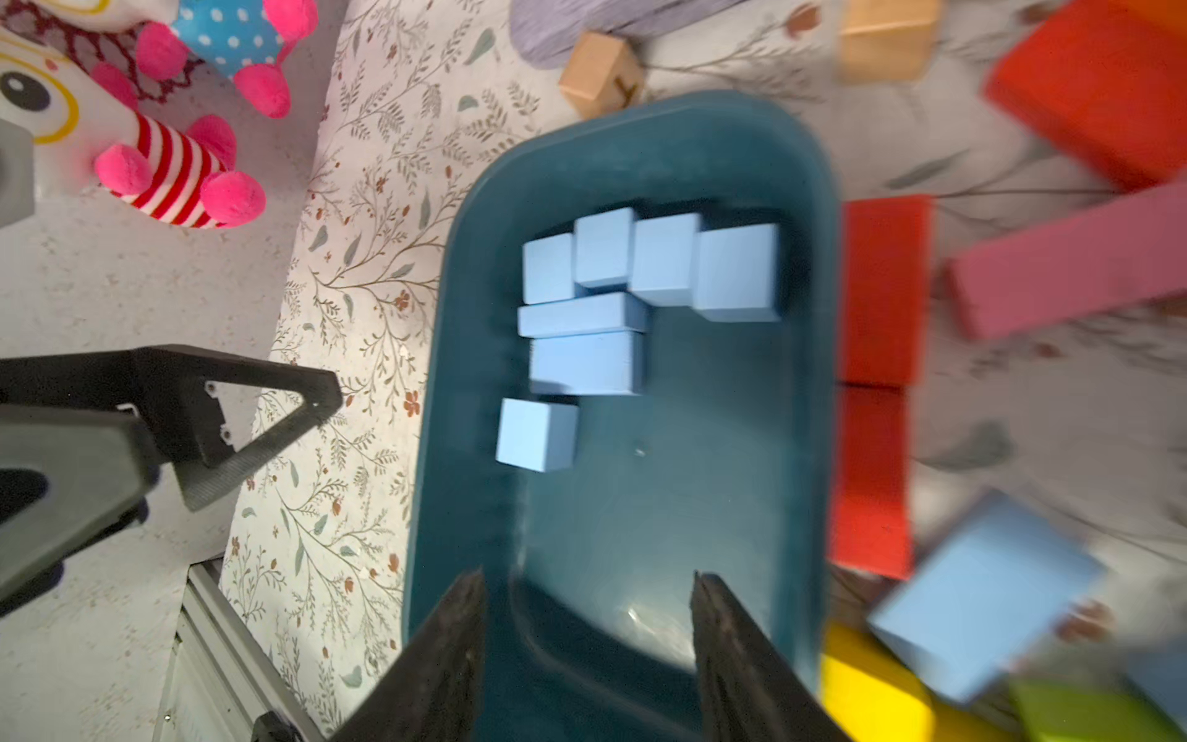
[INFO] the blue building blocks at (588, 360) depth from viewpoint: 0.206 meters.
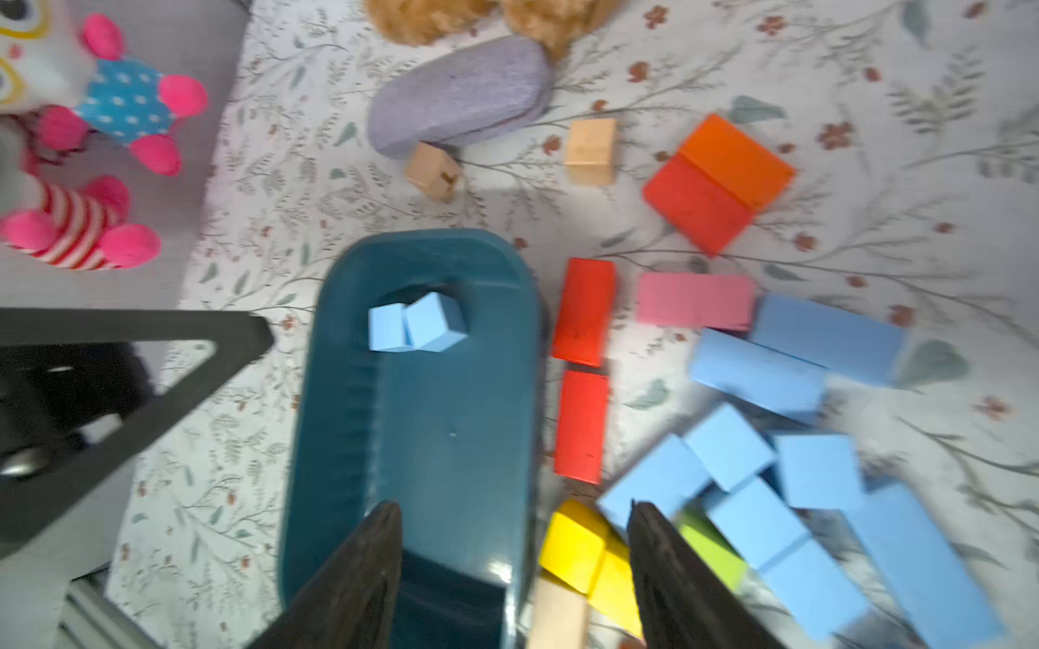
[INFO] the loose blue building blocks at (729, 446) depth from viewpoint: 0.185 meters.
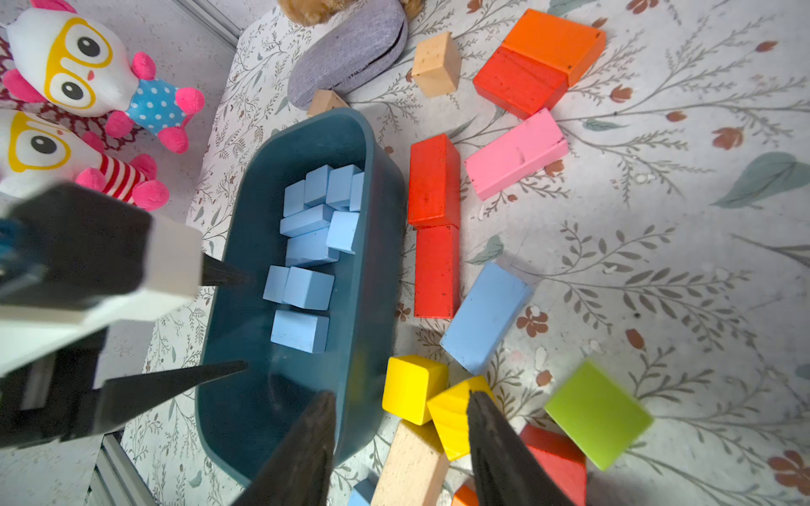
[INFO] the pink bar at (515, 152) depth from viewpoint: 0.186 meters.
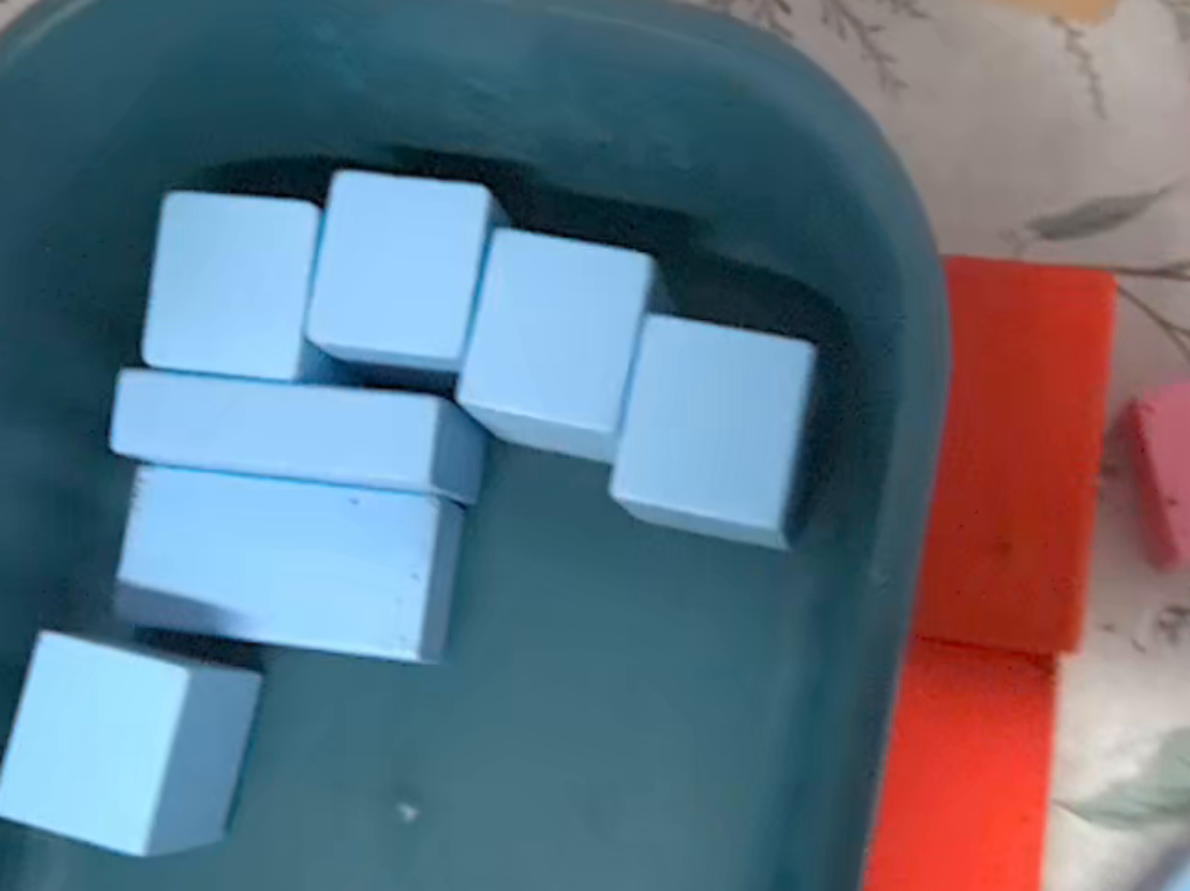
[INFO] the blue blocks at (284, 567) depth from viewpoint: 0.225 meters.
